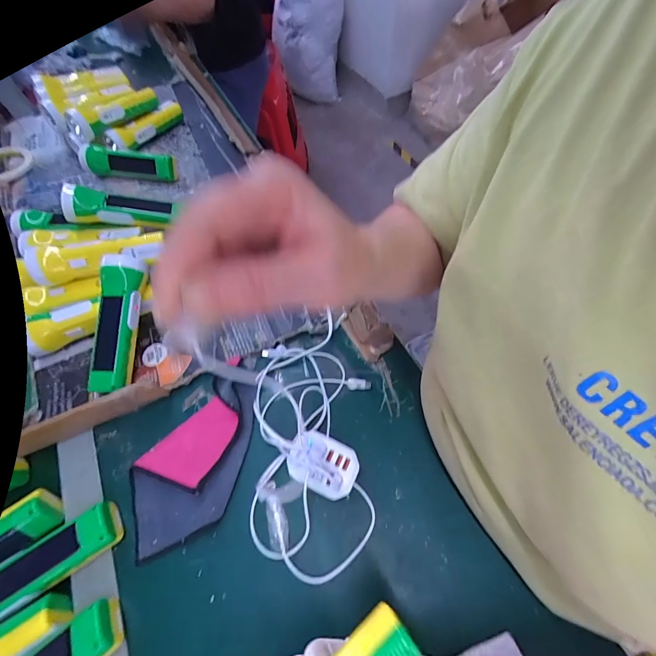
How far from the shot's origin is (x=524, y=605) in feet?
1.010

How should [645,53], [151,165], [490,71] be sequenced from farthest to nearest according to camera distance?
[490,71] → [151,165] → [645,53]

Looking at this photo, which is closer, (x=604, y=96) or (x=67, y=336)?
(x=604, y=96)

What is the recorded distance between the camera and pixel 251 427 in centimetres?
38.9

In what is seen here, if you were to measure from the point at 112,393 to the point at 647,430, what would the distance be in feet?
1.507

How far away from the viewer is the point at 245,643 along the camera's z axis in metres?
0.303

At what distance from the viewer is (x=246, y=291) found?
0.449ft

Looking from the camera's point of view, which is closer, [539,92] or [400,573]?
[539,92]

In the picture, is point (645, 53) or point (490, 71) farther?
point (490, 71)

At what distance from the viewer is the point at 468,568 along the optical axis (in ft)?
1.068

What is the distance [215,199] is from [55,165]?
766mm

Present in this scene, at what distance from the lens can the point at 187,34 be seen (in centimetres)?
83.3

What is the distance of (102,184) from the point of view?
62.0cm

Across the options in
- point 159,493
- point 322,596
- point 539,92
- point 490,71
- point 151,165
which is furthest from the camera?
point 490,71

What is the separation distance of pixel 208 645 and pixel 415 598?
0.643 ft

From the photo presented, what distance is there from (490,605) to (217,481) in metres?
0.291

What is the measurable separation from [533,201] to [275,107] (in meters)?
1.219

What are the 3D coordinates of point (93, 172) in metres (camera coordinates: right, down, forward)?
(-0.433, -0.287, 0.614)

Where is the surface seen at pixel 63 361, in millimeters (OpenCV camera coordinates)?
(-355, 45, 447)

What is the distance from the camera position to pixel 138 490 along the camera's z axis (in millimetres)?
357

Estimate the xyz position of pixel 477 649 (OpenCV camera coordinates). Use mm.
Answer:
(131, 284, 293)

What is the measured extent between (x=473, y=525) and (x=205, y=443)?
0.299 meters

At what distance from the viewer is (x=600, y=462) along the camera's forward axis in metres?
0.180
